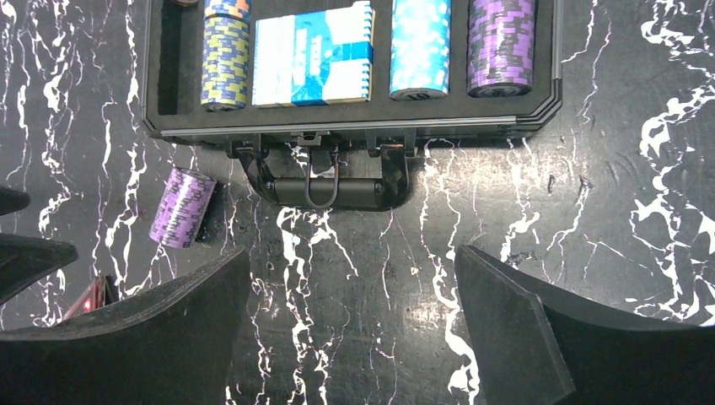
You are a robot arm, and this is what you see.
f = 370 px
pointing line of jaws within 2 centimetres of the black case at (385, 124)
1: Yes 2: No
2

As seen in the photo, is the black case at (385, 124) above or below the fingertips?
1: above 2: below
1

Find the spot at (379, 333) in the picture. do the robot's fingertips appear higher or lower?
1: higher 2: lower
1

